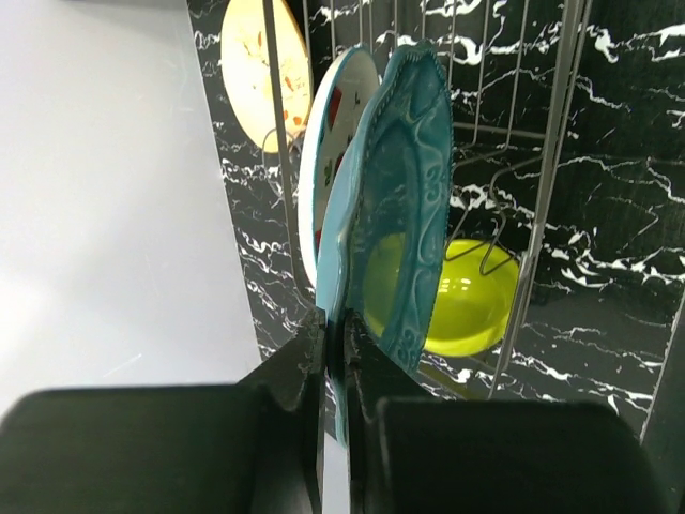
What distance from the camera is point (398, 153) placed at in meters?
0.162

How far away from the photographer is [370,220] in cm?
16.6

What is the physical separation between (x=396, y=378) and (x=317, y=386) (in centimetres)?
1.7

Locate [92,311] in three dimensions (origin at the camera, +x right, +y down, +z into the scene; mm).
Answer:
(-415, 83, 682)

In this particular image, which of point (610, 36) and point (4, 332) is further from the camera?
point (4, 332)

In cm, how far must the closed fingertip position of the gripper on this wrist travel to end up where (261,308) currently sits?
73.9

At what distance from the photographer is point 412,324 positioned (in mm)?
211

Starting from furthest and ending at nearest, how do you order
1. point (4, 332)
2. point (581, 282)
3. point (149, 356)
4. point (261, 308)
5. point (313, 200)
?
point (261, 308) → point (149, 356) → point (4, 332) → point (581, 282) → point (313, 200)

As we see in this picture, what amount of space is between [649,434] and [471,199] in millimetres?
255

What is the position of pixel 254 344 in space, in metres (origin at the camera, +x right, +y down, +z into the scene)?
(-0.203, 0.188, 0.941)

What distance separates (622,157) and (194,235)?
0.680 metres

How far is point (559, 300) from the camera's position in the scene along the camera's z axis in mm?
372

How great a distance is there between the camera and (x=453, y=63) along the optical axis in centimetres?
36.7

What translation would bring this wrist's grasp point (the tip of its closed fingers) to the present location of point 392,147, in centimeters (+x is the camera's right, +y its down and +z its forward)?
(2.0, -6.2, 0.9)

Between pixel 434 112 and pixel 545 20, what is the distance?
21.6 cm

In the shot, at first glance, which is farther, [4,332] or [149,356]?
[149,356]

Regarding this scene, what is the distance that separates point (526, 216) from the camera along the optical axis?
36.7 centimetres

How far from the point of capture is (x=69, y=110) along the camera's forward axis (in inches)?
23.46

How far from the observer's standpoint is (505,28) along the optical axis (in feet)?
1.065

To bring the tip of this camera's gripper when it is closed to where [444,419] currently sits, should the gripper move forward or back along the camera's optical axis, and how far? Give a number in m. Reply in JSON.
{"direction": "back", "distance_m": 0.117}

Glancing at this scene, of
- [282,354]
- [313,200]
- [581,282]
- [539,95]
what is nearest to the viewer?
[282,354]

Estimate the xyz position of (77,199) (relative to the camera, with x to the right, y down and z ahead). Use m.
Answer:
(-0.407, -0.093, 0.630)

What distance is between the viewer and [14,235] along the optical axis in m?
0.586

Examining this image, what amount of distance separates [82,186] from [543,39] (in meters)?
0.637

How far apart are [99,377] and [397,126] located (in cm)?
75.8

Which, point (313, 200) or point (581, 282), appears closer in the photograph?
point (313, 200)

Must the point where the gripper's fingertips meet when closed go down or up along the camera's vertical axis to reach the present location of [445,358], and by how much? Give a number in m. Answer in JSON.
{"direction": "down", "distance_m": 0.099}
